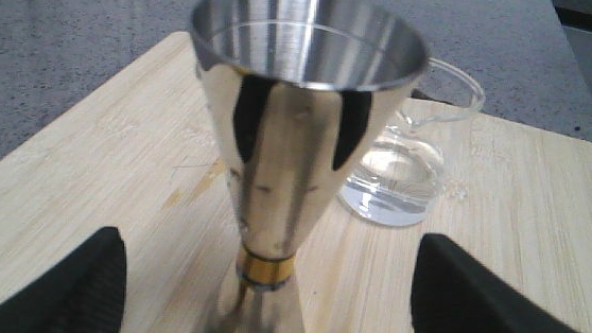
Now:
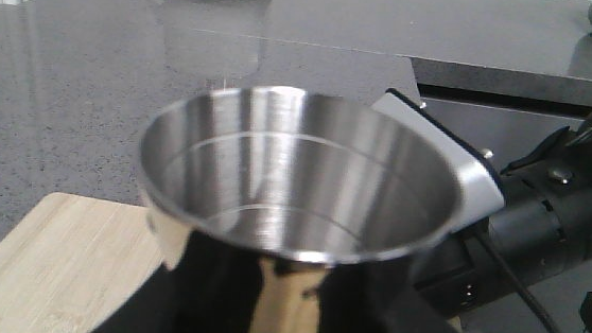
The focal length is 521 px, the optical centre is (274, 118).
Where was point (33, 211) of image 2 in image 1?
[161, 43]
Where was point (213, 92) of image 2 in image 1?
moved
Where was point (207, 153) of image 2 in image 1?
moved
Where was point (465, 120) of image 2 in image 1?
[589, 51]
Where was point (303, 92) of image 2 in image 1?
moved
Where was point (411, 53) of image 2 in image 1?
out of view
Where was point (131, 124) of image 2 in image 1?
out of view
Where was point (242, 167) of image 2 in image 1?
moved
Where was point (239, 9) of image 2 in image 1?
out of view
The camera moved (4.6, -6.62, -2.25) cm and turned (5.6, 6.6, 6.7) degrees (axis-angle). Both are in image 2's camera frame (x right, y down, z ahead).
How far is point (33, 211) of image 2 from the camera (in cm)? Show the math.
Match in image 1: (161, 43)
Lens distortion: small
Corrected for the turn = (161, 43) rotated by (-5.6, -6.6, -6.7) degrees = (92, 110)
Shift in y = 110 - 211 = -101 px
Pixels from centre = 110 - 118 = -8 px
Depth = (focal length × move down - pixels from centre × move ahead) / shift = (521 × (-6.62) - (-8) × (-2.25)) / (-101) = (-3449.02 - 18) / (-101) = -3467.02 / (-101) = 34.3 cm
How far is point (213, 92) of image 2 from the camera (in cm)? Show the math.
Match in image 1: it moved, so can't triangulate
Depth by eye ≈ 11.1 cm
